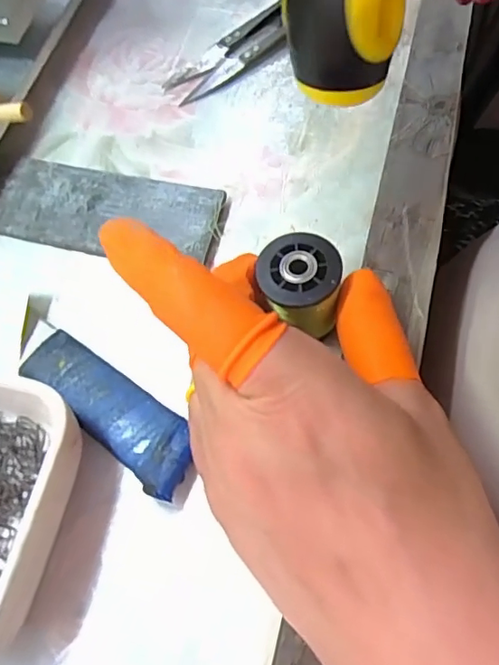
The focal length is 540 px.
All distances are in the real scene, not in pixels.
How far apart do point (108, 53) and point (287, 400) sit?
0.725 ft

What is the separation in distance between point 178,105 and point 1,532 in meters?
0.186

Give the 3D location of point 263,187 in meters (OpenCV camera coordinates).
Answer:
(0.006, -0.060, 0.222)

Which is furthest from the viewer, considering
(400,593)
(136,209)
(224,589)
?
(136,209)

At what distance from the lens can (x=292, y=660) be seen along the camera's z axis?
0.154 m

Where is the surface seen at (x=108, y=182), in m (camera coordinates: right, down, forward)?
(-0.059, -0.063, 0.227)

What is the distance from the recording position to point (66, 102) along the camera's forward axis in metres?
0.254

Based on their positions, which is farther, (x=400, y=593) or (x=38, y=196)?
(x=38, y=196)

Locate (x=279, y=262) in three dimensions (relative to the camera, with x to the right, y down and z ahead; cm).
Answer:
(1.0, -2.2, 17.1)

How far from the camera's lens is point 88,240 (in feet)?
0.705

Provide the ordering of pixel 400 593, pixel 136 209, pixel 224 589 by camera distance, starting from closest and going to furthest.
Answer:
pixel 400 593 → pixel 224 589 → pixel 136 209

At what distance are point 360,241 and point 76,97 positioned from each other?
0.501 ft

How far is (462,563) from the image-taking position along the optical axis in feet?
0.386

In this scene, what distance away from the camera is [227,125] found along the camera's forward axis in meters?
0.238

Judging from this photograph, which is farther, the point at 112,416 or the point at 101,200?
the point at 101,200

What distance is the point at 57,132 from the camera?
247mm

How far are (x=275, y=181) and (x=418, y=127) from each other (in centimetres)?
6.7

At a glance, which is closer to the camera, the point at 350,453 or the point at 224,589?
the point at 350,453

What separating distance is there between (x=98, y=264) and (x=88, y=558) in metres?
0.107

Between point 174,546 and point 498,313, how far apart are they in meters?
0.153

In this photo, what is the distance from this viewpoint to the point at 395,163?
0.220 m

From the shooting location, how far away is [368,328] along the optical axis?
16.3 centimetres

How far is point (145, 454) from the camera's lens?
0.173 meters
